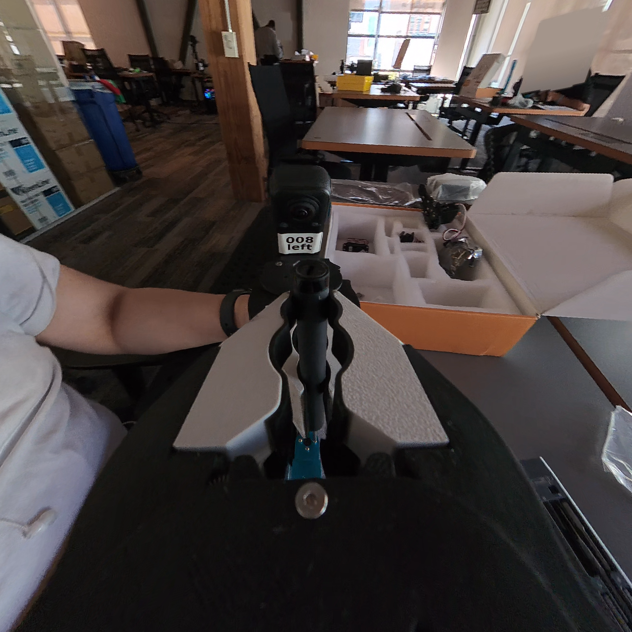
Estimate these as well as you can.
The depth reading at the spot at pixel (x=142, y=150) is 3.93 m.
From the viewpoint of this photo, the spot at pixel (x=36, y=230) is 2.07 m away.
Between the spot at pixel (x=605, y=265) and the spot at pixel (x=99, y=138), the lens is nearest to the spot at pixel (x=605, y=265).
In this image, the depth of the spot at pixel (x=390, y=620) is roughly 0.04 m.
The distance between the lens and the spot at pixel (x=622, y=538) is 0.25 m.
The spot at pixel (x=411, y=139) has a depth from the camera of 1.26 m.
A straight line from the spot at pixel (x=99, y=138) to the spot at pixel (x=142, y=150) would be 1.55 m long.
